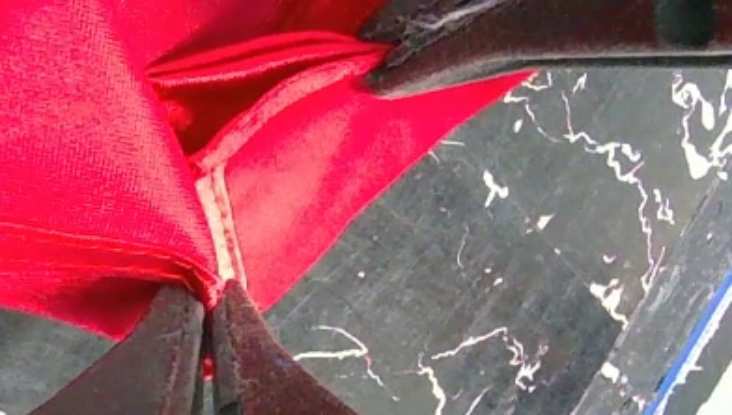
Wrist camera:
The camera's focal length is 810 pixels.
| the napkin at (77, 94) to the surface at (68, 116) dist (m) | 0.004 |
| d(the surface at (389, 94), the surface at (154, 19)) (m) | 0.046 |
| the napkin at (77, 94) vs the surface at (389, 94) nearer | napkin at (77, 94) |
| sensor-to-surface at (68, 116) distance (m) | 0.120 |
| deeper of the surface at (28, 189) and the surface at (585, 176) | surface at (585, 176) |
| distance camera to the surface at (154, 19) (m) | 0.143 |
| the surface at (721, 285)/the surface at (359, 150) farther from lens | surface at (721, 285) |
| est. distance the surface at (28, 189) to the surface at (585, 176) (m) | 0.212 |
